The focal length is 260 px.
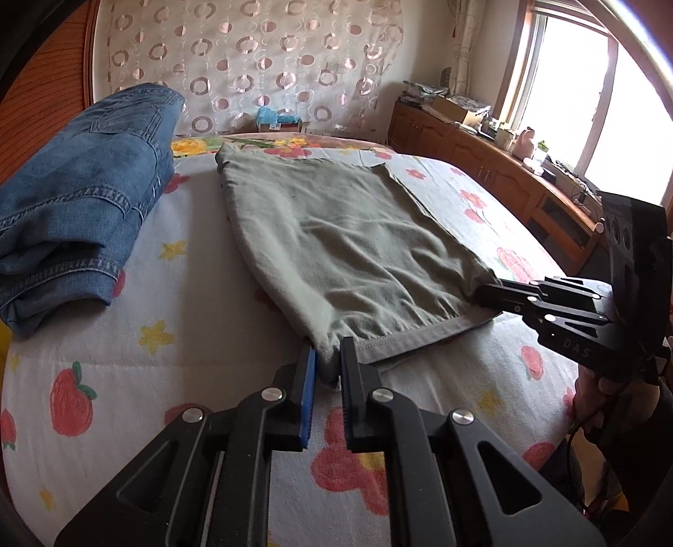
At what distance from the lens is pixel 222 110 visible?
1395 mm

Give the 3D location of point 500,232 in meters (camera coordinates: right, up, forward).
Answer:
(0.233, 0.069, 0.296)

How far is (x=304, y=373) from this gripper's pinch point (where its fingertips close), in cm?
4.2

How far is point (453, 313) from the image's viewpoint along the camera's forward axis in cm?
17.4

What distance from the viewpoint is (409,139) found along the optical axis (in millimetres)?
1681

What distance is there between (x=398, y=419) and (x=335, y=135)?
6.754 feet

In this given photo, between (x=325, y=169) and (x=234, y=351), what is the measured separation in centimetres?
23.4

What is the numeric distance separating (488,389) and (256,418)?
0.507ft

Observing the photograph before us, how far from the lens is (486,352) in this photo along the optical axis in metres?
0.163

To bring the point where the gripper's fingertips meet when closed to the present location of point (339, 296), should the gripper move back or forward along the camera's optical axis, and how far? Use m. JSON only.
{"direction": "forward", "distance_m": 0.034}

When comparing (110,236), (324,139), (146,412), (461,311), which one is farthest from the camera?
(324,139)

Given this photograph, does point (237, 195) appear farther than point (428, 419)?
Yes

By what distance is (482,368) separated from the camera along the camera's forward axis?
153mm

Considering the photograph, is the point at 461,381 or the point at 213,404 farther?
the point at 461,381

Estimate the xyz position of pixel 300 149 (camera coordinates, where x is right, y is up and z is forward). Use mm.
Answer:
(-42, 195, 341)

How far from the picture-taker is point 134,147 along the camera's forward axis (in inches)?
5.57

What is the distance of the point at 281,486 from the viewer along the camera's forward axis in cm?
9.2

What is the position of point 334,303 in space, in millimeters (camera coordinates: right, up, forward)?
(3, -13, 162)

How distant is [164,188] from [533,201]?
1423 mm

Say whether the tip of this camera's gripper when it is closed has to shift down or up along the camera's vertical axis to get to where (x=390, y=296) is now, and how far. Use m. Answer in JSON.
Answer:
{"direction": "up", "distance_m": 0.026}

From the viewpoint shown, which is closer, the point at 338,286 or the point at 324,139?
the point at 338,286

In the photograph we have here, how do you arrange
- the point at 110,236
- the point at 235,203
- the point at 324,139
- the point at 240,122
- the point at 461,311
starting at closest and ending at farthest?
1. the point at 110,236
2. the point at 461,311
3. the point at 235,203
4. the point at 324,139
5. the point at 240,122

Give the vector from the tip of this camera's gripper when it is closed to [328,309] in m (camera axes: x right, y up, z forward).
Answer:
(-0.001, 0.019, 0.026)

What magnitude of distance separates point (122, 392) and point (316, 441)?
0.111m

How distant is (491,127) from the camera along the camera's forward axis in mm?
1274

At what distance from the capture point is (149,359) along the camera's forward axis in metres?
0.119

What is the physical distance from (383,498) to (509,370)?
13.2 cm
